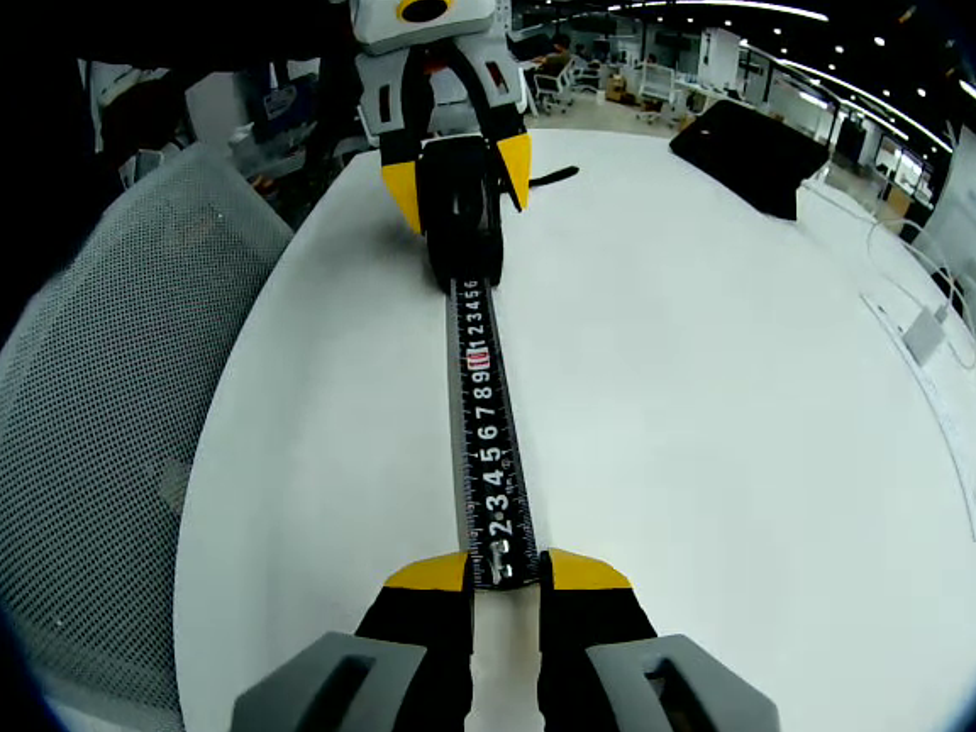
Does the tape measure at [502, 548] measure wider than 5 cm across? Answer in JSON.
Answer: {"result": false}
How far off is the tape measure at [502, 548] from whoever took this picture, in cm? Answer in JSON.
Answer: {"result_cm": 11.6}
